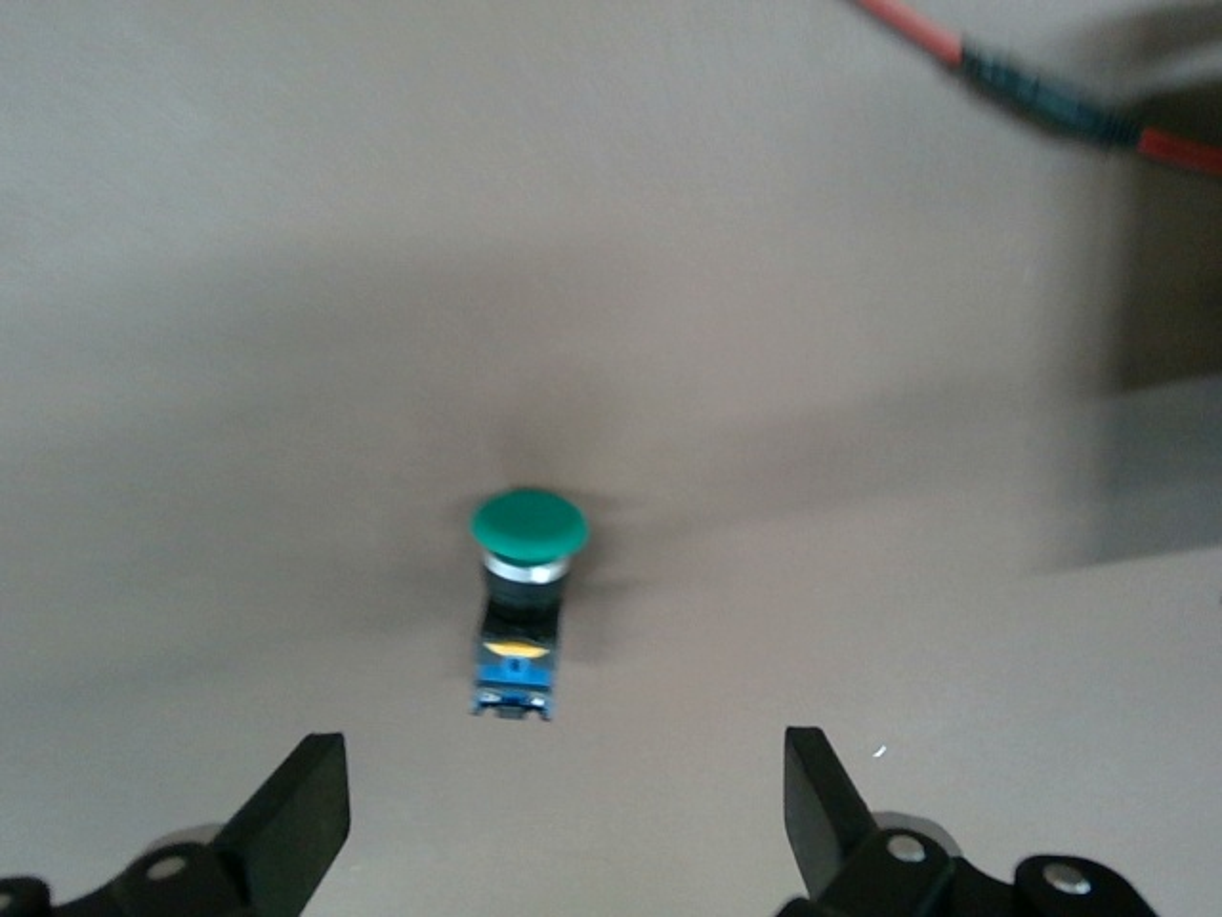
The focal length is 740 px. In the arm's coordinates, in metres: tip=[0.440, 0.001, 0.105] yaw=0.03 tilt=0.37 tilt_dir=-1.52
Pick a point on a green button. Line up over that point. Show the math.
Green button: pixel (524, 526)
Spot straight below the gripper: (582, 531)
Error right in the image ≈ -0.019 m
Error up in the image ≈ 0.003 m
Image right, in the arm's axes = (cos(yaw), sin(yaw)) = (cos(0.03), sin(0.03)) = (1.000, 0.030)
Image up, in the arm's axes = (-sin(yaw), cos(yaw)) = (-0.030, 1.000)
Move = error right × image right + error up × image up = -0.019 × (1.000, 0.030) + 0.003 × (-0.030, 1.000) = (-0.019, 0.002) m
Target = tip + move = (0.440, 0.001) + (-0.019, 0.002) = (0.421, 0.003) m
Length of the move = √((-0.019)² + 0.002²) = 0.019 m
Lined up before moving (within 0.02 m)? 0.019 < 0.02, so yes
